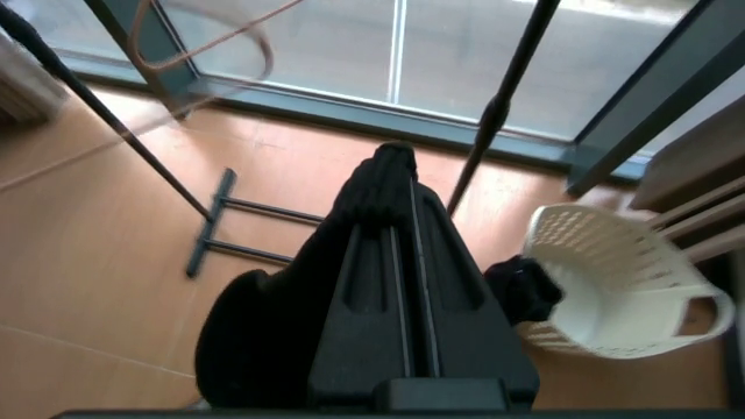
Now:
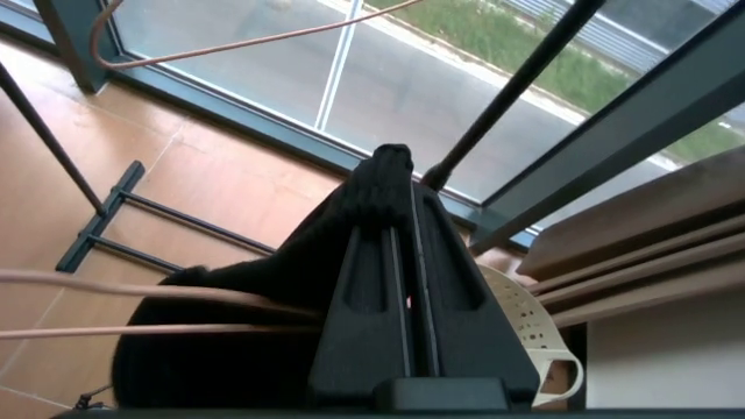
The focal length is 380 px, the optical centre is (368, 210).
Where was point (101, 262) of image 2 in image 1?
[219, 261]
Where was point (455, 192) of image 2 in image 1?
[542, 135]
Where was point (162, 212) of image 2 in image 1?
[257, 209]
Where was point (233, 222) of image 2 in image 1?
[320, 208]
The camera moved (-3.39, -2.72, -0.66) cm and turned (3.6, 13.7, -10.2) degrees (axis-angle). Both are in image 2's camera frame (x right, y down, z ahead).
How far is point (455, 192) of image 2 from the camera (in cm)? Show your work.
Match in image 1: (542, 135)
Lens distortion: small
Corrected for the turn = (542, 135) rotated by (-3.6, -13.7, 10.2) degrees = (448, 186)
Disparity in x = 448 − 455 = -7 px, too small to triangulate
Estimated depth ≈ 158.8 cm
